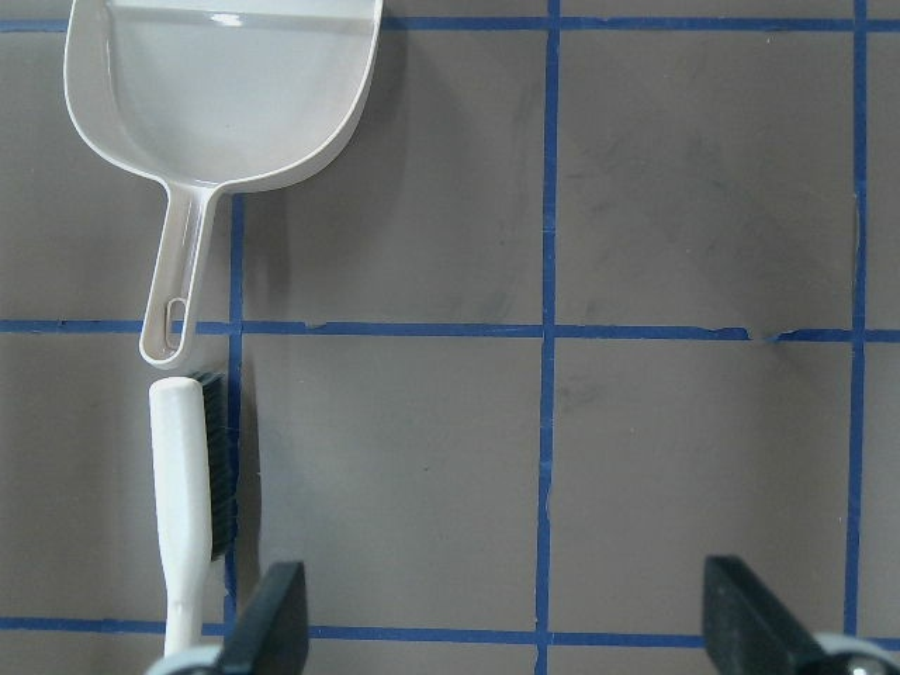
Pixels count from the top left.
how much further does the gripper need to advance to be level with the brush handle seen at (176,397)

Estimated 29.5 cm.

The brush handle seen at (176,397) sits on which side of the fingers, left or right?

Left, as far as I can tell.

